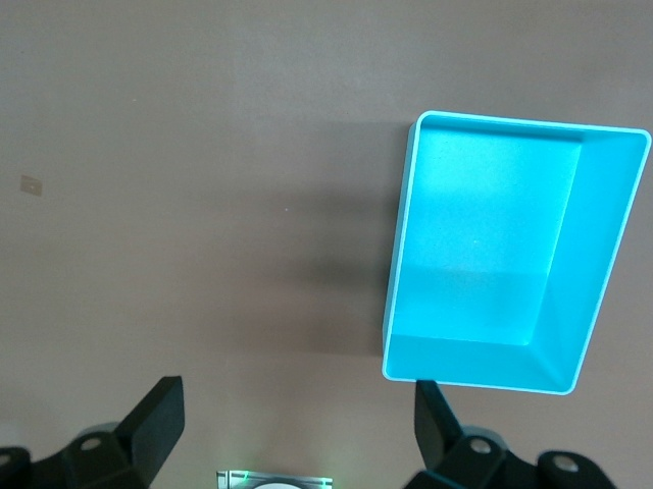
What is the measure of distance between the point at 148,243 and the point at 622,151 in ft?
1.960

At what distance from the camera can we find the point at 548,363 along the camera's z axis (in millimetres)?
530

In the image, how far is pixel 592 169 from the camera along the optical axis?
1.557 feet

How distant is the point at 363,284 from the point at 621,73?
41.4 cm

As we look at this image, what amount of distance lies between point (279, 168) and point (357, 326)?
252mm

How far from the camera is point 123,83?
0.496m

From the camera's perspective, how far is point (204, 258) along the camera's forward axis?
55.8 cm

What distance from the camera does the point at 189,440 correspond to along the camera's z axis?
0.648 metres

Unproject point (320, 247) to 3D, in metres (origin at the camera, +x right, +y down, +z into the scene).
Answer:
(-0.011, 0.001, 0.548)

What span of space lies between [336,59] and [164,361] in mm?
500

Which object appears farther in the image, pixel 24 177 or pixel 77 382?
pixel 77 382

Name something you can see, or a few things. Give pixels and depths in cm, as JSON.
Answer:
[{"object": "bin", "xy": [490, 255], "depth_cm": 54.4}]

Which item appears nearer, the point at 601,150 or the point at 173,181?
the point at 601,150

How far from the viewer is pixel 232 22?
473mm

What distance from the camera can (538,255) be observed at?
54.2 centimetres

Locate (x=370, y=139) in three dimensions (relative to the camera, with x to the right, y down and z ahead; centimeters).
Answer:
(5.4, -13.7, 50.6)

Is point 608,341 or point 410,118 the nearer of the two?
point 410,118

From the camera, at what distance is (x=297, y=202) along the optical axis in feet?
1.744
